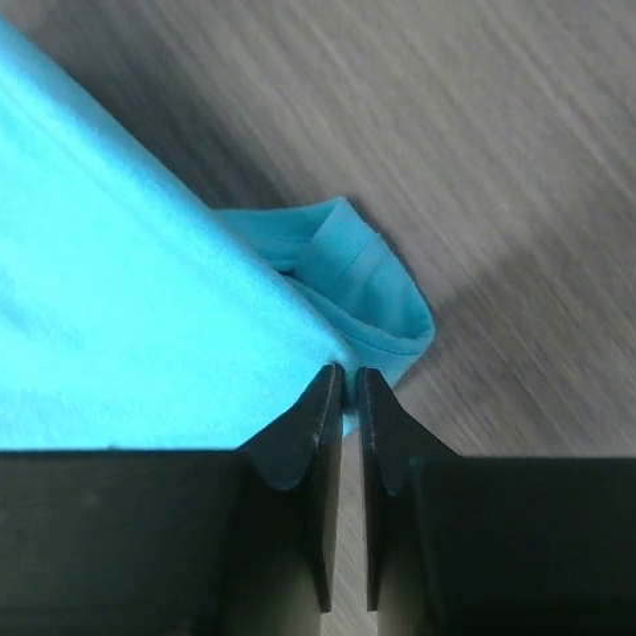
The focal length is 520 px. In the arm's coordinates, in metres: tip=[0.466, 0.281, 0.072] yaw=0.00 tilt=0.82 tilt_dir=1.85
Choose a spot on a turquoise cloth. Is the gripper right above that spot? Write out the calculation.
Turquoise cloth: at (110, 312)
Going straight down, the gripper lands at: (389, 352)
Error right in the image ≈ -0.104 m
Error up in the image ≈ 0.014 m
Image right, in the arm's axes = (cos(yaw), sin(yaw)) = (cos(0.00), sin(0.00)) = (1.000, 0.000)
Image up, in the arm's axes = (-sin(yaw), cos(yaw)) = (0.000, 1.000)
Move = error right × image right + error up × image up = -0.104 × (1.000, 0.000) + 0.014 × (0.000, 1.000) = (-0.104, 0.014) m
New position = tip + move = (0.466, 0.281) + (-0.104, 0.014) = (0.362, 0.295) m
Distance to move = √((-0.104)² + 0.014²) = 0.105 m
Lined up (within 0.02 m)? 0.105 ≥ 0.02, so no
